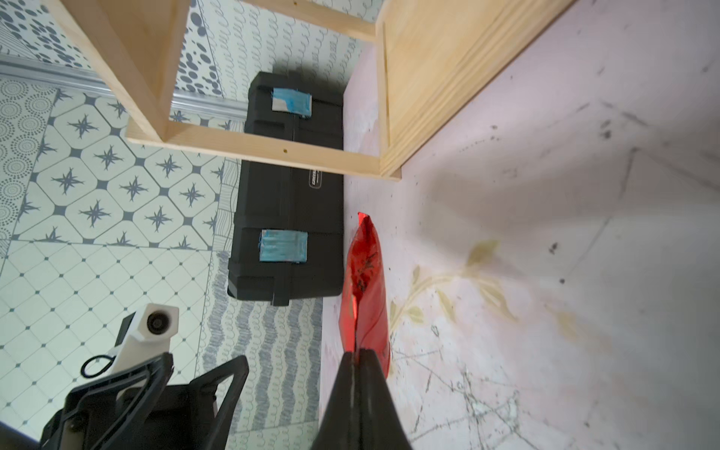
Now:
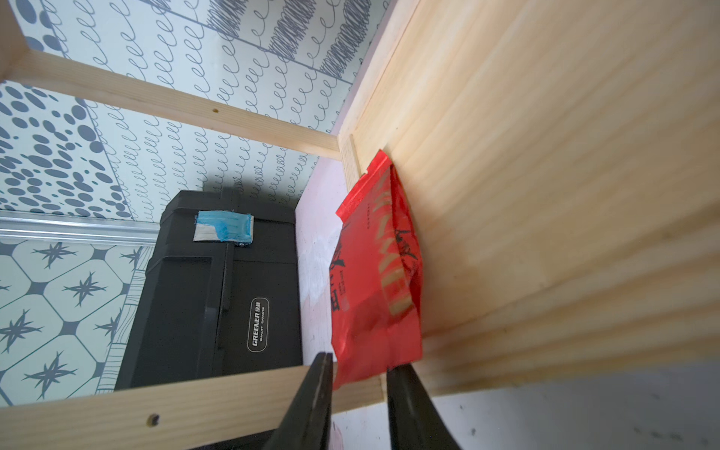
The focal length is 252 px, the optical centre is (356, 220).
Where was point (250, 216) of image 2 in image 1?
[309, 95]
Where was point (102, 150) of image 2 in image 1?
[205, 34]
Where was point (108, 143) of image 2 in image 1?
[209, 28]
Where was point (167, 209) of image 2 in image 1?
[252, 85]
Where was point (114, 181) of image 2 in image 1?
[211, 62]
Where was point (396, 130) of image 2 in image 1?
[406, 19]
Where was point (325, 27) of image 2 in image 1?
out of view
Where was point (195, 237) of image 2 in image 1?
[272, 108]
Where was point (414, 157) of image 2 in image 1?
[411, 38]
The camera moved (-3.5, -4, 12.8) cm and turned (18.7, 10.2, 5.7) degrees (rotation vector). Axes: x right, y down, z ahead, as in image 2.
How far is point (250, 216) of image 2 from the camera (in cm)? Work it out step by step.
Match in image 1: (309, 95)
Lens distortion: small, but non-square pixels can throw off triangulation
Depth by eye ≈ 37.2 cm
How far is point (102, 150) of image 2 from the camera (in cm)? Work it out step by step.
Match in image 1: (205, 34)
Lens distortion: small, but non-square pixels can throw off triangulation
Depth by eye ≈ 33.8 cm
